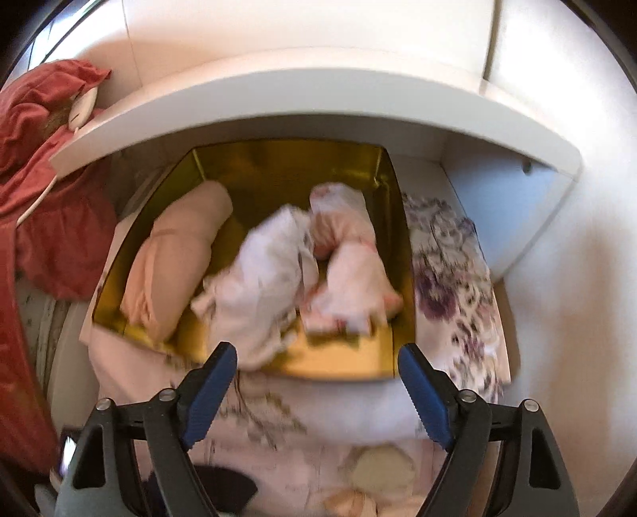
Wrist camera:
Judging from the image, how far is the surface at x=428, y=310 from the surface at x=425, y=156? Approx. 291 mm
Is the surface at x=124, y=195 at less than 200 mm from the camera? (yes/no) No
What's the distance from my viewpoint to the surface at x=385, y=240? Approx. 256 mm
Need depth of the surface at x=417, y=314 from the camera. Approx. 204 mm
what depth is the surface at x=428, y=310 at Approx. 206 mm
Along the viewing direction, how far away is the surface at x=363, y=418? Approx. 172 mm
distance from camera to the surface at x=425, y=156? Approx. 353 mm
